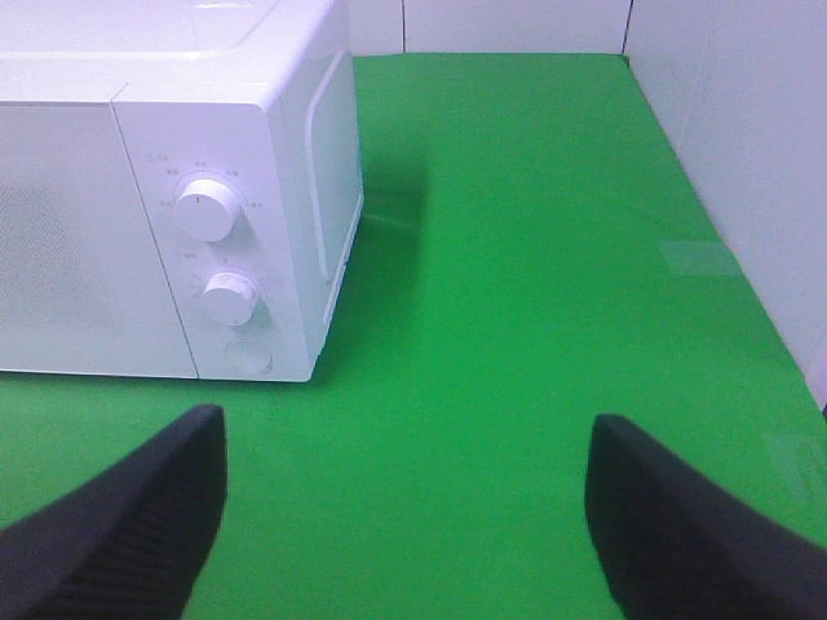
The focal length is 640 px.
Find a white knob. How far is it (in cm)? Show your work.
Position in the image: (208, 206)
Edge pixels: (192, 236), (220, 182)
Size in the image = √((220 - 192)² + (236 - 182)²) = 61 px
Actual size ≈ 4.0 cm
Distance = focal length × actual size / size in the image = 640 × 4.0 / 61 = 42.0 cm
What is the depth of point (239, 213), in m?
0.421
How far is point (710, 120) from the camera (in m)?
0.729
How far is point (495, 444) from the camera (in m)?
0.491
